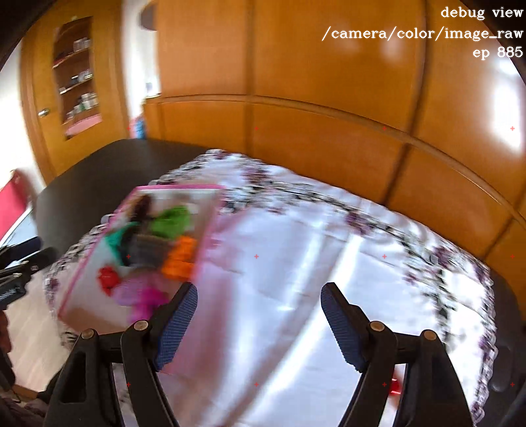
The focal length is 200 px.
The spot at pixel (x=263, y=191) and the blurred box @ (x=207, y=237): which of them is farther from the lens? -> The spot at pixel (x=263, y=191)
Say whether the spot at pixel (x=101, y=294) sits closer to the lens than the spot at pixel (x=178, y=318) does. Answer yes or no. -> No
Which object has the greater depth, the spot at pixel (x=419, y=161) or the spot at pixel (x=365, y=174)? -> The spot at pixel (x=365, y=174)
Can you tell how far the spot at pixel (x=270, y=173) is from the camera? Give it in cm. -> 45.2 cm
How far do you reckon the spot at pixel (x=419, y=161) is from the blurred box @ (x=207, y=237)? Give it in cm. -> 44.6 cm
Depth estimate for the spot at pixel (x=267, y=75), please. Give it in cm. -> 36.7 cm
